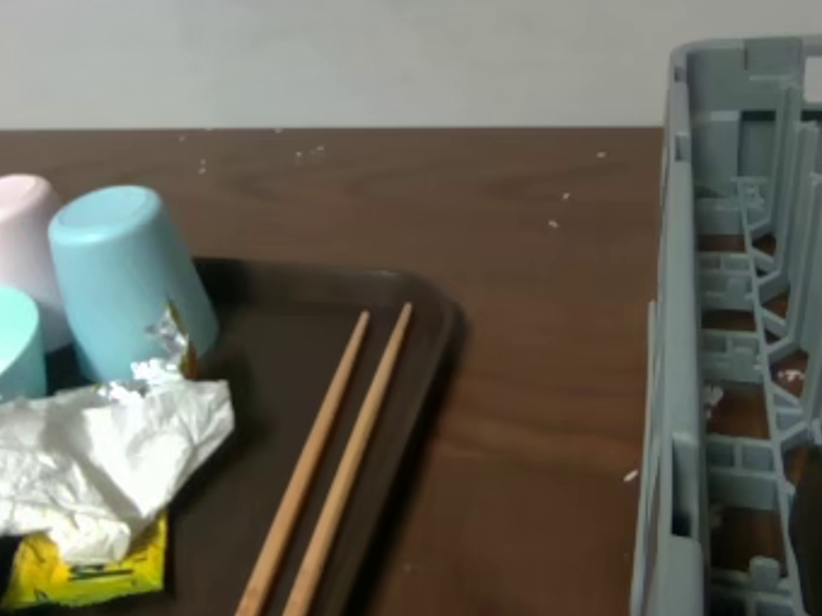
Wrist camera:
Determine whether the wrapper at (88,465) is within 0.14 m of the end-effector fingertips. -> No
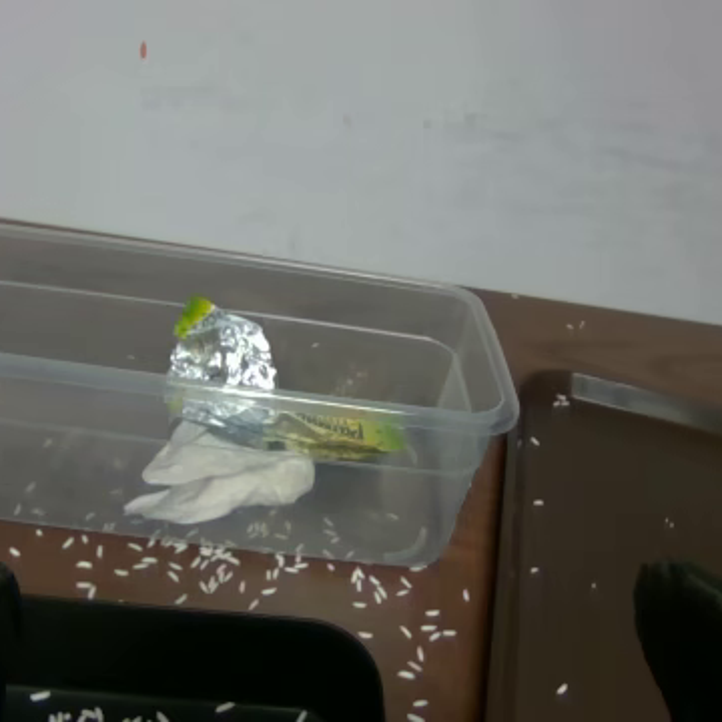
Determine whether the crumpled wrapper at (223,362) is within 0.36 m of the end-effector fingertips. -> Yes
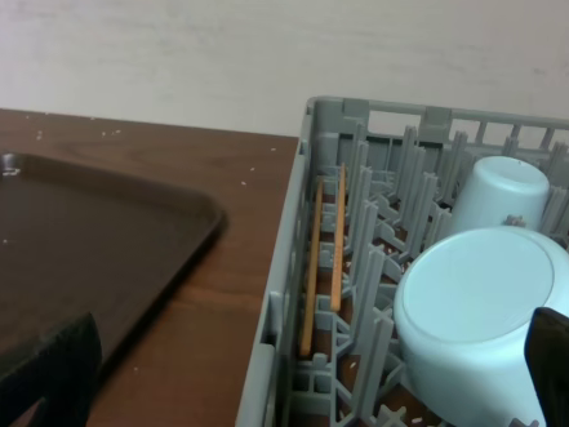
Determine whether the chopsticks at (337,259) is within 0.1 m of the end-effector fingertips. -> No
